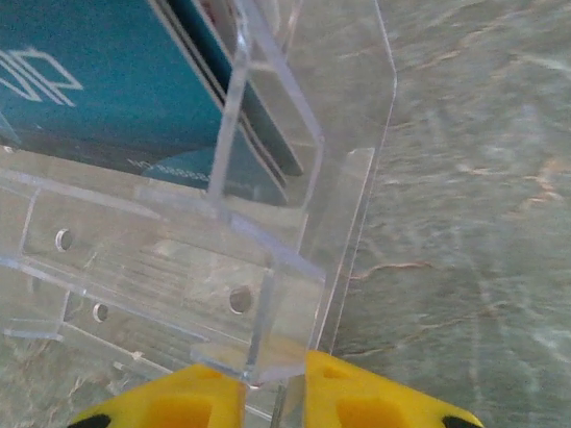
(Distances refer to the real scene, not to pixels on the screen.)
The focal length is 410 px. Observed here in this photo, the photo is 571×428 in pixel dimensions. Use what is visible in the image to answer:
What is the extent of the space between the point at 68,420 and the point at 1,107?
116 millimetres

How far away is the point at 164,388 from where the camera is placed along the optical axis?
0.236 ft

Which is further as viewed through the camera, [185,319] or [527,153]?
[185,319]

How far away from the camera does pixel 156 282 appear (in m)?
0.134

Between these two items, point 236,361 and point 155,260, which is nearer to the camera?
point 236,361

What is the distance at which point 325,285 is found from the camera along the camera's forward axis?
0.113m

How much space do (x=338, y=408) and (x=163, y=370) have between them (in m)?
0.080

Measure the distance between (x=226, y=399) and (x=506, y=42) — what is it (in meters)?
0.107

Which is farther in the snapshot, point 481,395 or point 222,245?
point 222,245

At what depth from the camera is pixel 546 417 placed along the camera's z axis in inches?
3.62

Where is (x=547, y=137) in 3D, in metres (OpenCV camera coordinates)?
(0.063, -0.018, 0.099)

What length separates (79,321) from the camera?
145 mm

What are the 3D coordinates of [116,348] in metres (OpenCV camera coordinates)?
(-0.058, 0.046, 0.138)

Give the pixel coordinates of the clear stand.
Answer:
(360, 172)

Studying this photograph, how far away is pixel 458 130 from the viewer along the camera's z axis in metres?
0.106

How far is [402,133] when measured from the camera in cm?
11.1

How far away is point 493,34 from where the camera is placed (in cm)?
10.6
